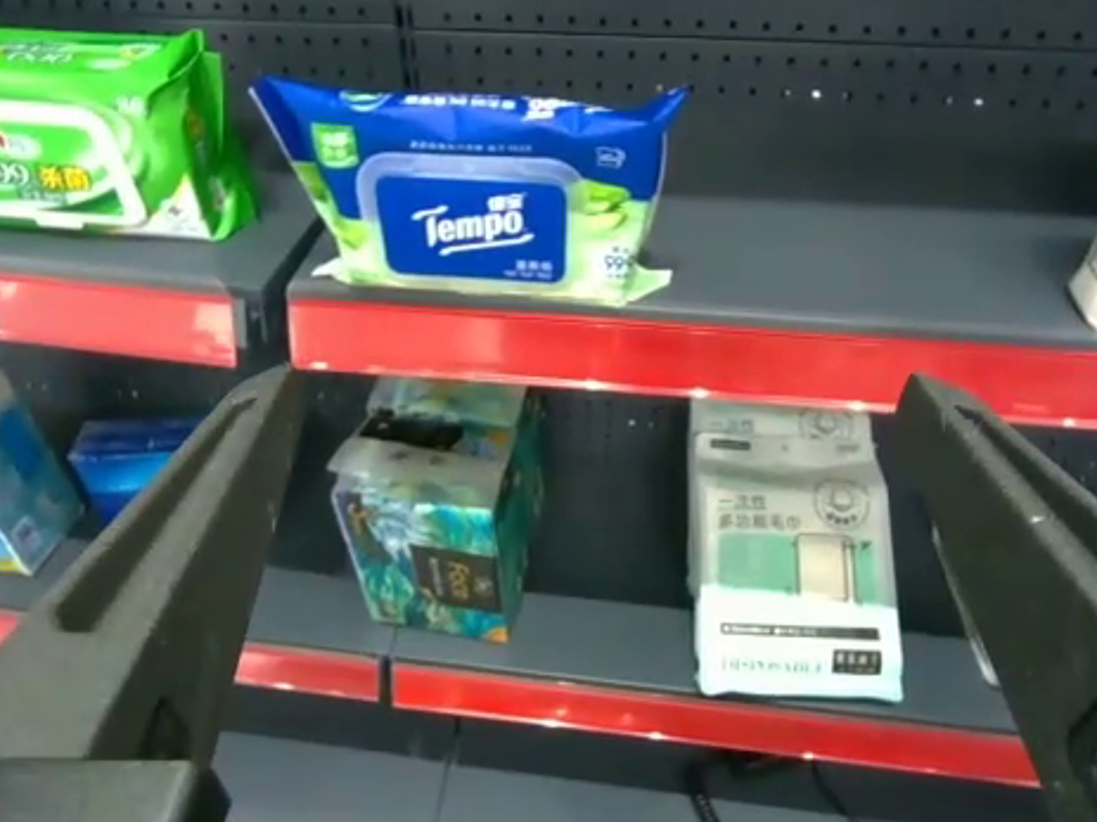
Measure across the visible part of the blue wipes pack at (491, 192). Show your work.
Physical size ≈ 17.8 cm
Endpoints: (306, 187), (654, 198)
Apparent size = √((654 − 306)² + (198 − 187)²) = 348 px
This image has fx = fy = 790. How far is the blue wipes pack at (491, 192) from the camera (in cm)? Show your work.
Depth = focal length × physical size ÷ apparent size = 790 × 17.8 ÷ 348 = 40.4 cm
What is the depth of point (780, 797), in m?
0.954
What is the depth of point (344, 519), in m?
0.615
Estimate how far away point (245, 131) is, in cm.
59.5
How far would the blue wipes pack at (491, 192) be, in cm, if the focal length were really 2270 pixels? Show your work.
Depth = focal length × physical size ÷ apparent size = 2270 × 17.8 ÷ 348 = 116.1 cm
